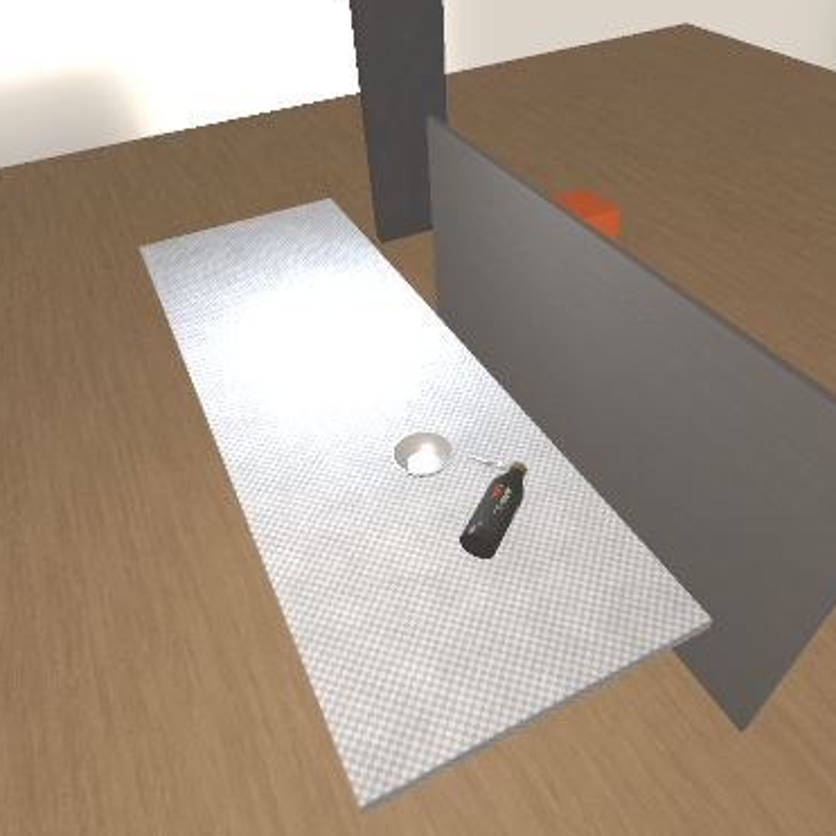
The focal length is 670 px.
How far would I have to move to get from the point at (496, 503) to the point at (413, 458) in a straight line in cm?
22.3 centimeters
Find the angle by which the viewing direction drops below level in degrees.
42 degrees
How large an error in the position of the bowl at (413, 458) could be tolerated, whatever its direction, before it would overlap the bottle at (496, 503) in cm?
8.8 centimeters
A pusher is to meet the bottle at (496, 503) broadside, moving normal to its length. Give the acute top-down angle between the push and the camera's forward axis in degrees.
63 degrees
